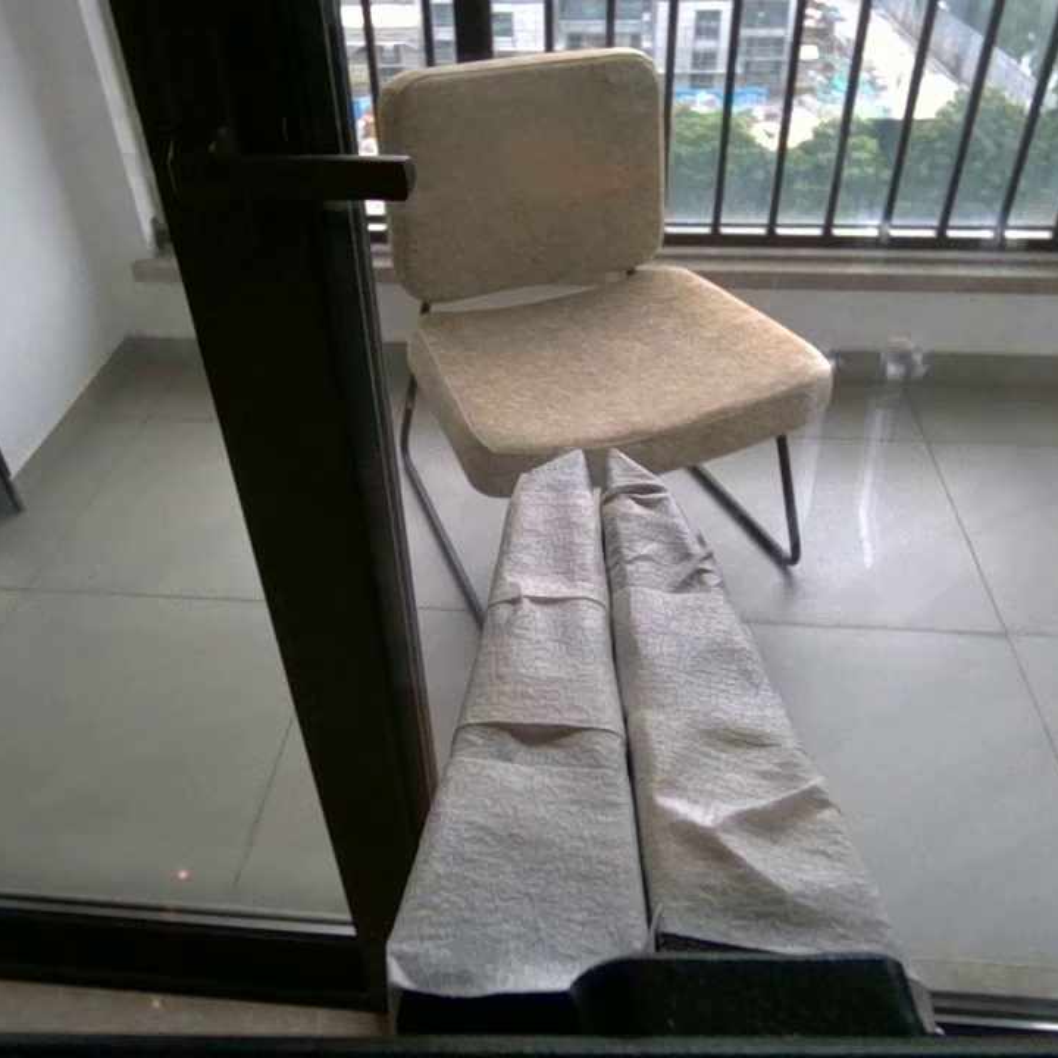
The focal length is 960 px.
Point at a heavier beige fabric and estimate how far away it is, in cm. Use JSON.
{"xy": [528, 134], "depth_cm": 162.2}
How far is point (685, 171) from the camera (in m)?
2.028
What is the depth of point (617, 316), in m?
1.693
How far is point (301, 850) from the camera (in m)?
1.350
